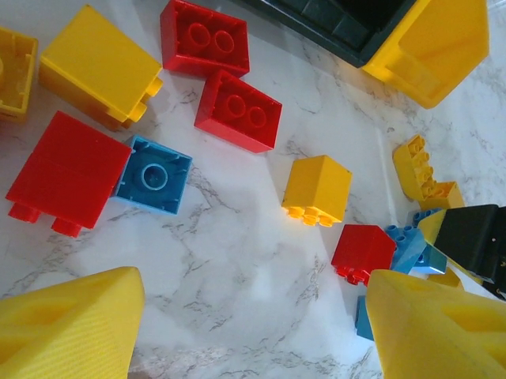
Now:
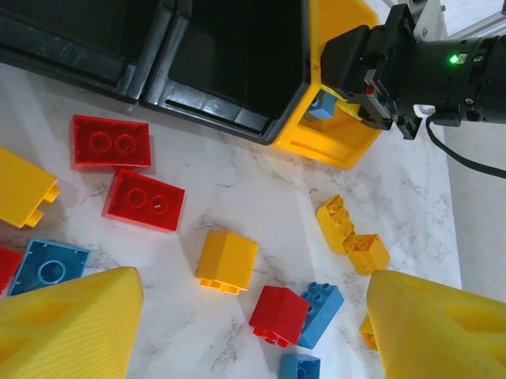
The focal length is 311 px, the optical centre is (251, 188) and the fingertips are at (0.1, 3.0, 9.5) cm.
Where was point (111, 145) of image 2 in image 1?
[210, 41]
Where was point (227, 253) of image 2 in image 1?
[324, 179]
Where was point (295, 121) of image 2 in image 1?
[397, 38]
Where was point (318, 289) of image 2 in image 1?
[399, 231]
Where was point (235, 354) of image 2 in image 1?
[317, 292]
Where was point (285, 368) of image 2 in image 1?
[364, 310]
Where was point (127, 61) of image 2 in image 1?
out of view
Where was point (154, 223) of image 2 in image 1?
[252, 136]
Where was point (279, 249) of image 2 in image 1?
[359, 187]
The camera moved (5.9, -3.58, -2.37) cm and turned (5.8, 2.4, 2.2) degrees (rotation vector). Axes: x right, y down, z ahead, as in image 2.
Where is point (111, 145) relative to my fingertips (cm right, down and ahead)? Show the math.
Match in image 1: (210, 41)
Lens distortion: small
Corrected for the turn = (210, 41) rotated by (-5.8, -2.4, -2.2) degrees = (194, 79)
Disparity in x = 194 - 111 = 83 px
Pixels from centre = 194 - 251 = -57 px
Depth = (focal length * move right - pixels from centre * move ahead) / disparity = (311 * 5.9 - (-57) * (-2.37)) / 83 = (1834.9 - 135.09) / 83 = 1699.81 / 83 = 20.5 cm
Right of the camera = (x - centre x) * depth / focal length = (111 - 251) * 20.5 / 311 = -9.2 cm
Down from the camera = (y - centre y) * depth / focal length = (145 - 188) * 20.5 / 311 = -2.8 cm
Offset = (right, down, depth) - fingertips = (-9.2, -2.8, 20.5) - (0.1, 3.0, 9.5) = (-9.3, -5.8, 11.0) cm
Between the fingers? no
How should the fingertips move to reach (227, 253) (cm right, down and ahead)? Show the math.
Match in image 1: (324, 179)
Lens distortion: small
Corrected for the turn = (324, 179) rotated by (-5.8, -2.4, -2.2) degrees = (311, 208)
Disparity in x = 311 - 227 = 84 px
Pixels from centre = 311 - 251 = 60 px
Depth = (focal length * move right - pixels from centre * move ahead) / disparity = (311 * 5.9 - 60 * (-2.37)) / 84 = (1834.9 - (-142.2)) / 84 = 1977.1 / 84 = 23.5 cm
Right of the camera = (x - centre x) * depth / focal length = (227 - 251) * 23.5 / 311 = -1.8 cm
Down from the camera = (y - centre y) * depth / focal length = (253 - 188) * 23.5 / 311 = 4.9 cm
Offset = (right, down, depth) - fingertips = (-1.8, 4.9, 23.5) - (0.1, 3.0, 9.5) = (-1.9, 1.9, 14.0) cm
Between the fingers? no
